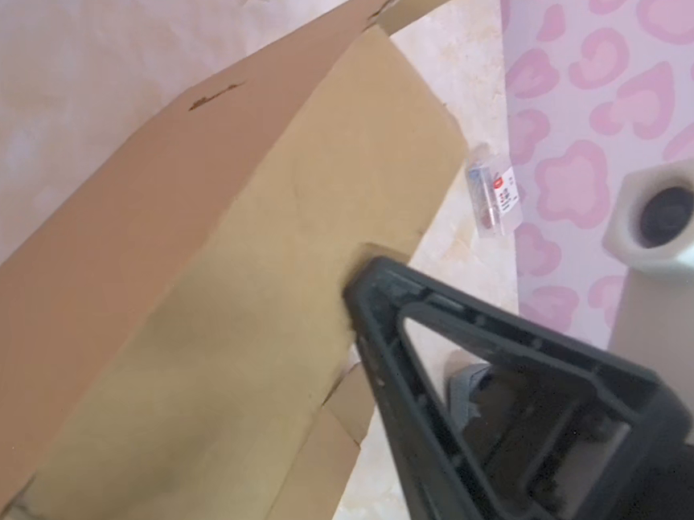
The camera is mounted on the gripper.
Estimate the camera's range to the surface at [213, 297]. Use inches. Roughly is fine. 5
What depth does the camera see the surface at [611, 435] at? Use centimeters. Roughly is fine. 15
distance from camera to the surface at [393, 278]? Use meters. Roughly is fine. 0.14
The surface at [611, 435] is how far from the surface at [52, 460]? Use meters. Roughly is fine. 0.13
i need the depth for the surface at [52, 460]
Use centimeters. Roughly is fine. 9
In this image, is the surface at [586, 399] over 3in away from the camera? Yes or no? Yes.
